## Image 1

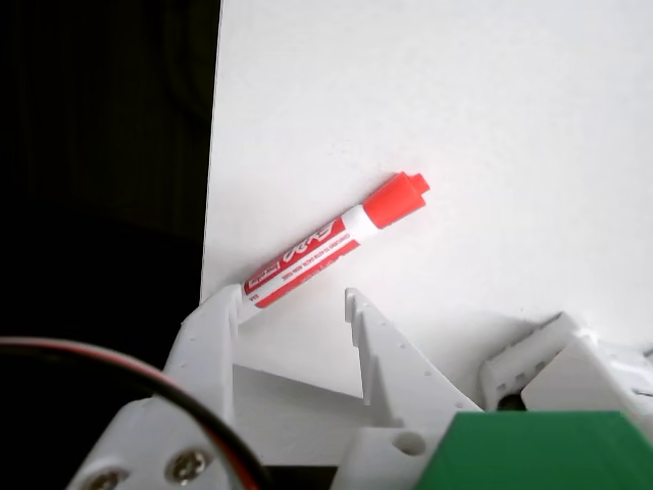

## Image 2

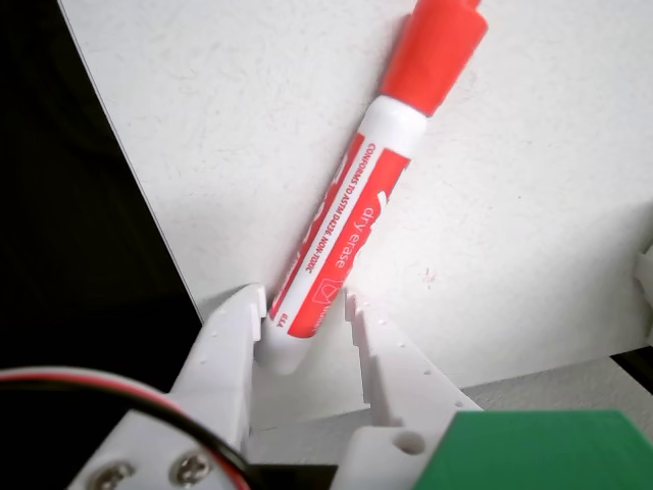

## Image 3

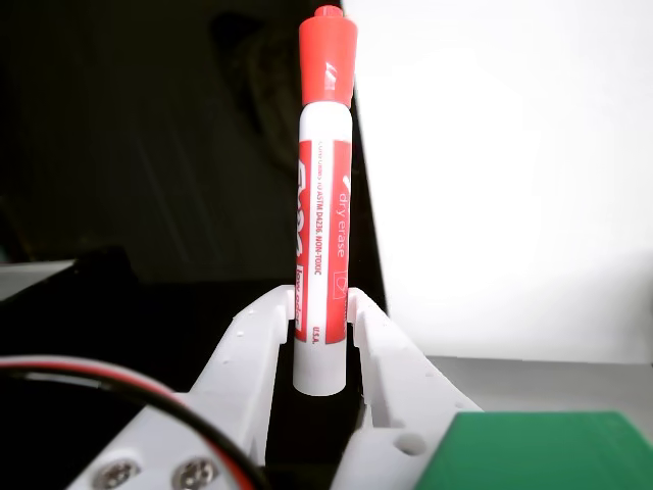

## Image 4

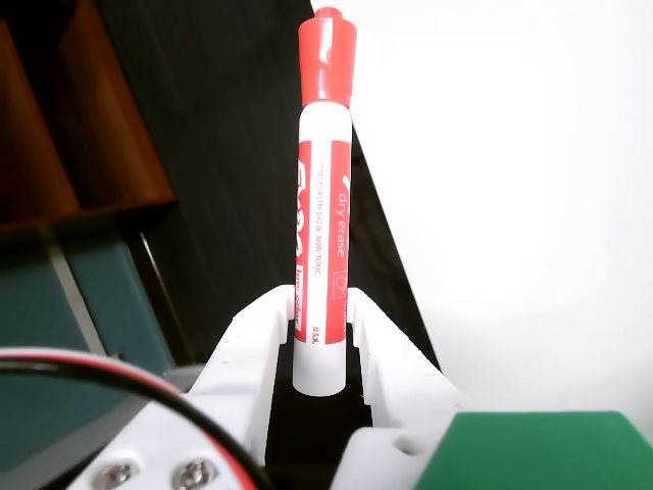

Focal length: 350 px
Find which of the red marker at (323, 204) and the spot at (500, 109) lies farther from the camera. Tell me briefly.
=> The spot at (500, 109), I'd say.
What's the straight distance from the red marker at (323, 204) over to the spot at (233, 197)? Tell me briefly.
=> Close to 133.7 cm.
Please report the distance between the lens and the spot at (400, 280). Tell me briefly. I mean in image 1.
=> About 19.7 cm from the camera.
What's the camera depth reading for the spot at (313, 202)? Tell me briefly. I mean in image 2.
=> Estimated at 14.5 cm.
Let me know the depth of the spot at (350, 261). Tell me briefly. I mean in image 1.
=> It's about 19.6 cm away.
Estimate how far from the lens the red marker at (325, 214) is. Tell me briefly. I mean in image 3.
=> 14.5 cm or so.
